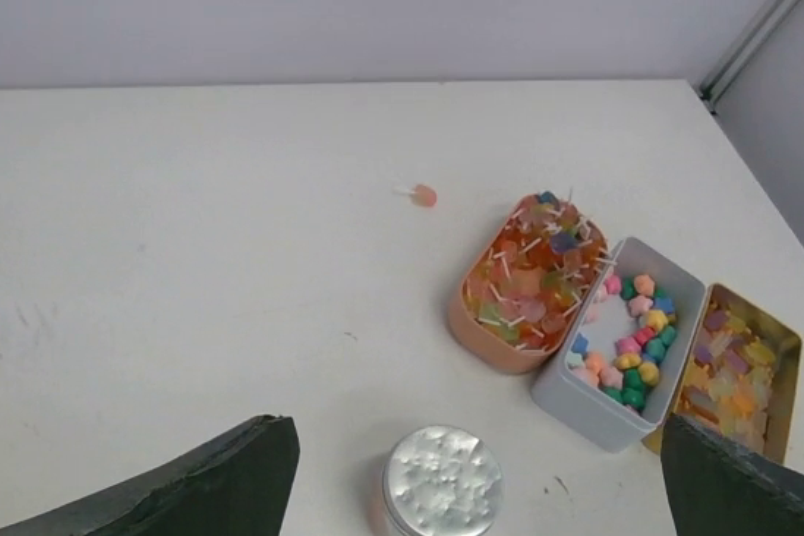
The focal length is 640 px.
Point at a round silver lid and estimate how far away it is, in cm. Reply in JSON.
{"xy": [440, 473], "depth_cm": 42.5}
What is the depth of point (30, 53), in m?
0.52
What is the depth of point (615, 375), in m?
0.58
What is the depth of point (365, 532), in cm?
45.8
